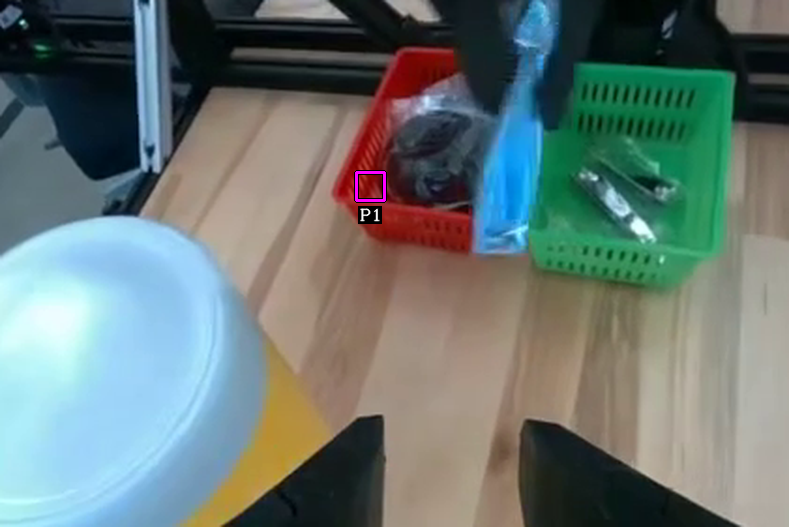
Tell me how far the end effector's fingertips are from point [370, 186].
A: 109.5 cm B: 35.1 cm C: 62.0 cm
B
